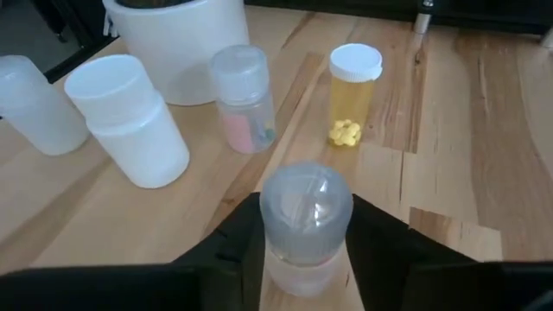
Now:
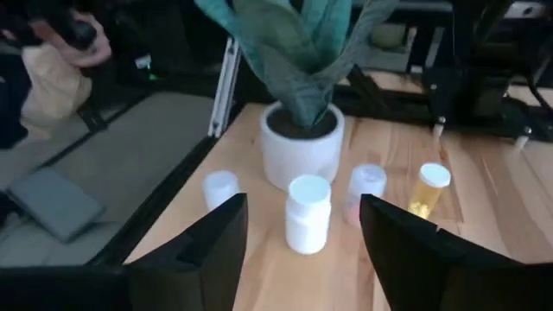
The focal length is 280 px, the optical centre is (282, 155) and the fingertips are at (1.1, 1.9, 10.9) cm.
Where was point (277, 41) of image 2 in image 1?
out of view
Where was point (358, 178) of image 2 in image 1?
[216, 69]
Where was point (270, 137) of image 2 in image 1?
[113, 11]
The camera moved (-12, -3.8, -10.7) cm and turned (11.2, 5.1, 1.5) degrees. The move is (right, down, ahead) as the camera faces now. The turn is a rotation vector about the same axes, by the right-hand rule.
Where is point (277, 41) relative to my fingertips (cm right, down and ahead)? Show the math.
In image 1: out of view, so can't triangulate
Estimated depth ≈ 21.7 cm
Right of the camera = (x − centre x) × depth ÷ focal length = (277 − 282) × 21.7 ÷ 280 = -0.4 cm
Down from the camera = (y − centre y) × depth ÷ focal length = (41 − 155) × 21.7 ÷ 280 = -8.8 cm
From the fingertips = (right, down, depth) − fingertips = (-0.4, -8.8, 21.7) − (1.1, 1.9, 10.9) = (-1.5, -10.7, 10.8) cm
Between the fingers? no
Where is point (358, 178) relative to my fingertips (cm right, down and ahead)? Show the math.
In image 1: (216, 69)
Lens distortion: small
Without the rotation = (216, 69) rotated by (-11.2, -5.1, -1.5) degrees = (191, 127)
Parallax in x = 191 − 358 = -167 px
Pixels from centre = 191 − 282 = -91 px
Depth = (focal length × move right − pixels from centre × move ahead) ÷ parallax = (280 × (-12) − (-91) × (-10.7)) ÷ (-167) = (-3360 − 973.7) ÷ (-167) = -4333.7 ÷ (-167) = 26.0 cm
Right of the camera = (x − centre x) × depth ÷ focal length = (358 − 282) × 26.0 ÷ 280 = 7.1 cm
Down from the camera = (y − centre y) × depth ÷ focal length = (178 − 155) × 26.0 ÷ 280 = 2.1 cm
From the fingertips = (right, down, depth) − fingertips = (7.1, 2.1, 26.0) − (1.1, 1.9, 10.9) = (6.0, 0.2, 15.1) cm
Between the fingers? no
